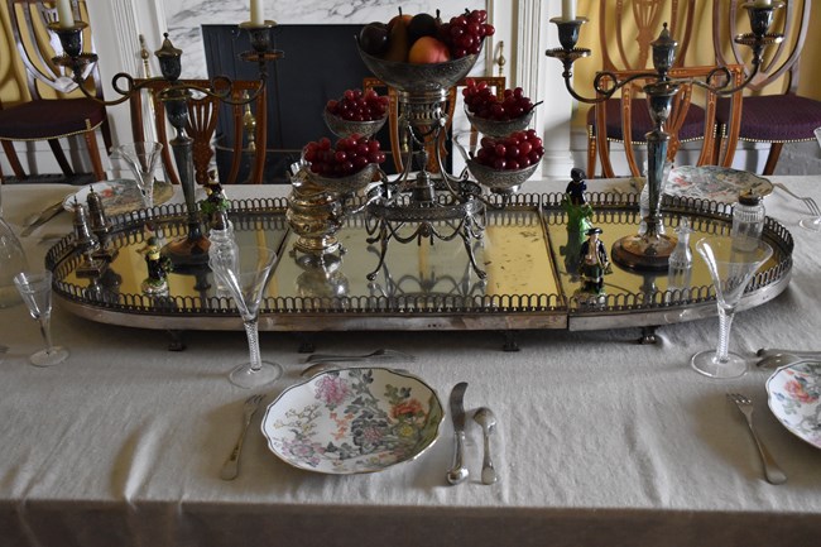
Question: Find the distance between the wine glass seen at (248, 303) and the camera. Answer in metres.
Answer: 1.69

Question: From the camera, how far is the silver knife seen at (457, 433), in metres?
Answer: 1.58

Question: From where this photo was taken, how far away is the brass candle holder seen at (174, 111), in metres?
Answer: 1.94

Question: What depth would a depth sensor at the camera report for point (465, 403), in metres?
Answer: 1.66

